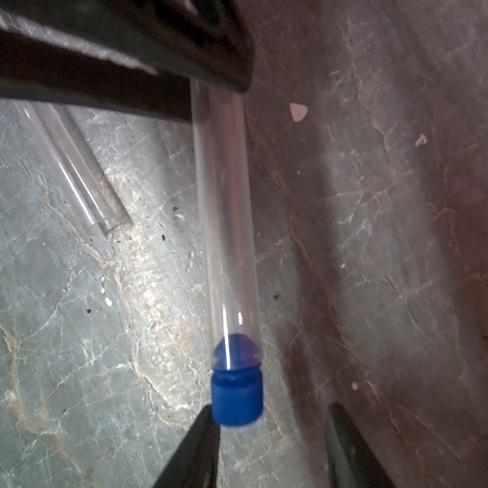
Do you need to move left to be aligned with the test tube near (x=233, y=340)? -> Yes
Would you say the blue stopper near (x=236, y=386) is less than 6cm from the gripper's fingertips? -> Yes
